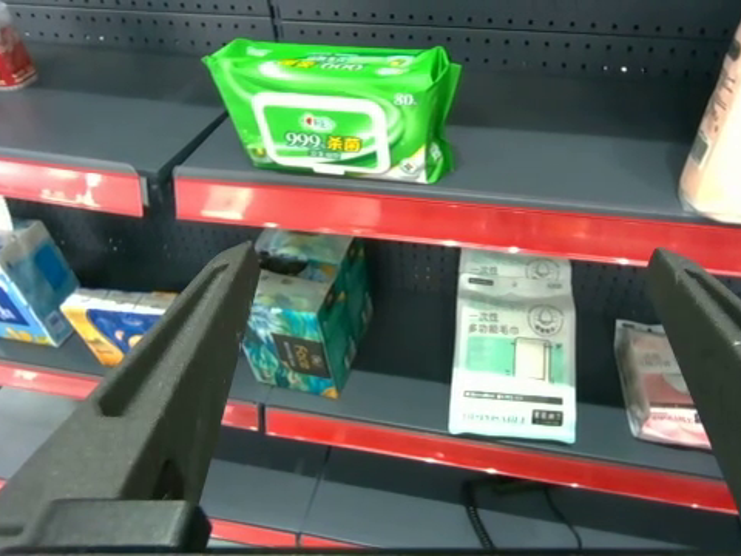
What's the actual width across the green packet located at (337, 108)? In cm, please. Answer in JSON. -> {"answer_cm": 10.2}
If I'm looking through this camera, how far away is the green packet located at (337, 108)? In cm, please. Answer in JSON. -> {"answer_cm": 39.2}
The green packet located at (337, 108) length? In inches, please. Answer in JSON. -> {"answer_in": 7.0}
